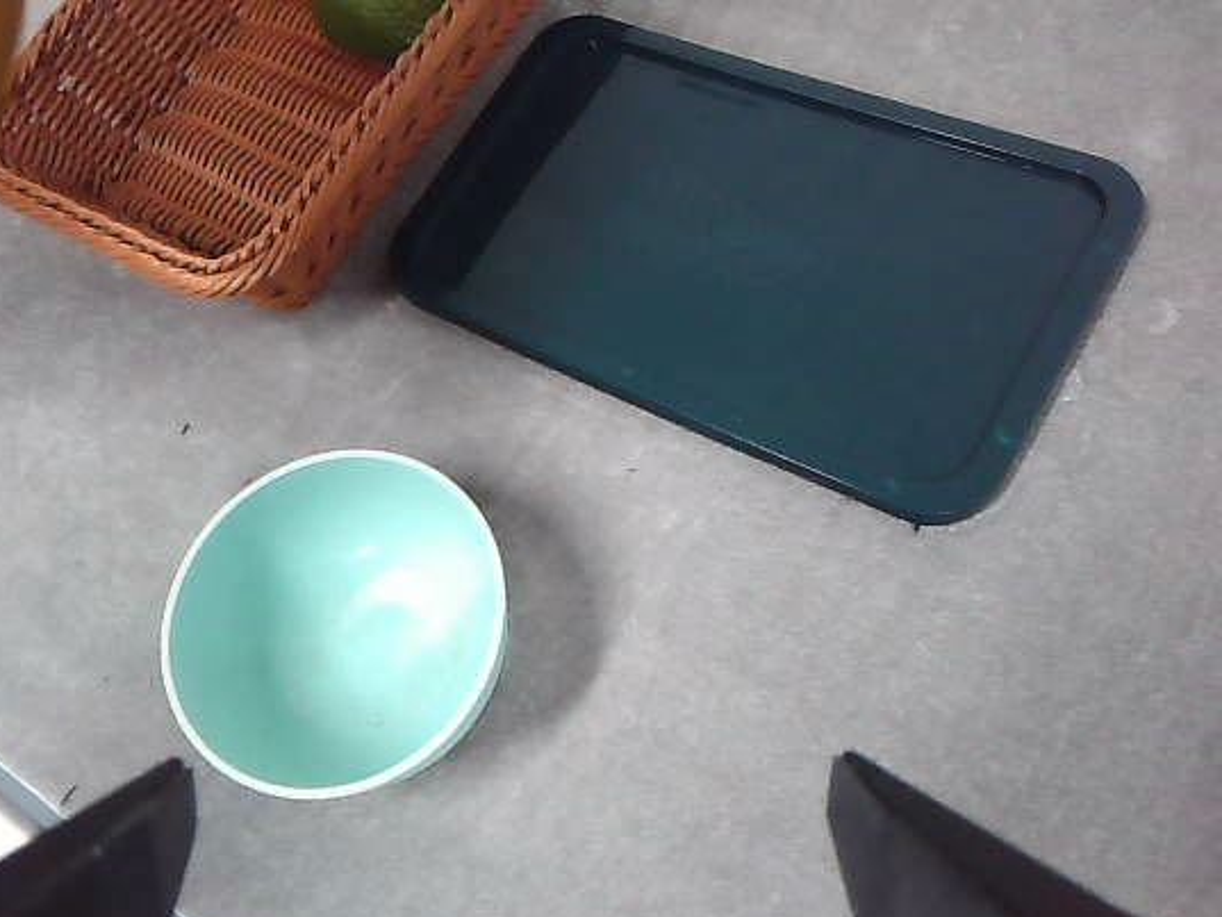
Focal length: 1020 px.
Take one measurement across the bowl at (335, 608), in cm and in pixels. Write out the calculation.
Physical size: about 12.0 cm
Edges: (334, 451), (334, 795)
Size in pixels = 795 - 451 = 344 px
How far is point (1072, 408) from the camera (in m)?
0.36
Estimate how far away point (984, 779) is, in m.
0.33
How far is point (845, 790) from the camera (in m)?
0.12
